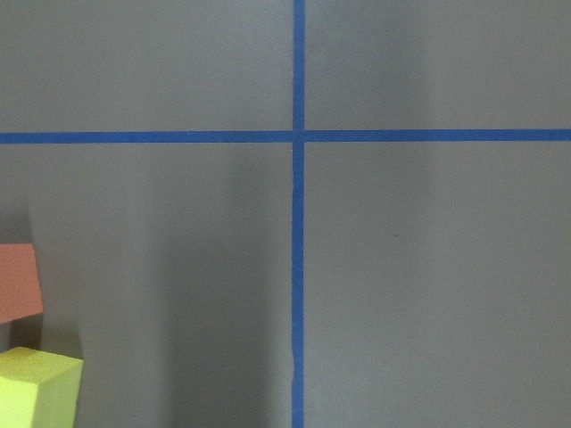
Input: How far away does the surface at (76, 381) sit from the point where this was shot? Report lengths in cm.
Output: Depth: 34.9 cm.
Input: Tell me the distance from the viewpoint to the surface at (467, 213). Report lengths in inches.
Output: 13.4 in from the camera.
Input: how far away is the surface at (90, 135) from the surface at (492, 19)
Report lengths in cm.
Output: About 36.1 cm, straight-line.
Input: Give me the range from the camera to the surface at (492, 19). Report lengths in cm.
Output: Maybe 34.6 cm.
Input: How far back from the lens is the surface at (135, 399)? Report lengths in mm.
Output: Looks like 351 mm.
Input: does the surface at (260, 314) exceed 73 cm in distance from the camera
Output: nope
